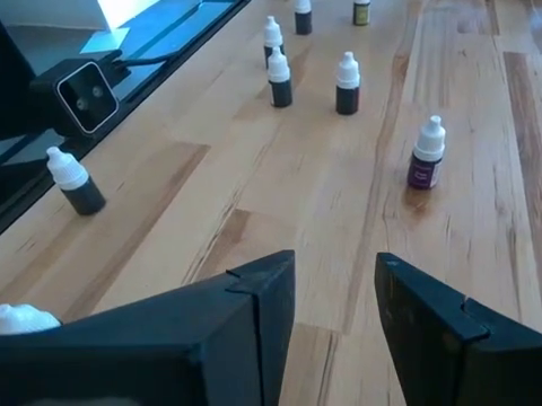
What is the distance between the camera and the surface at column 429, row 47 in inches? ~14.3 inches
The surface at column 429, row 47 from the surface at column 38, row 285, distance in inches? ~15.2 inches
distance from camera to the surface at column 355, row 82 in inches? ~11.0 inches
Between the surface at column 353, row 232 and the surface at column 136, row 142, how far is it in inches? ~7.5 inches
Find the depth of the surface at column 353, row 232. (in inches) ~8.4 inches
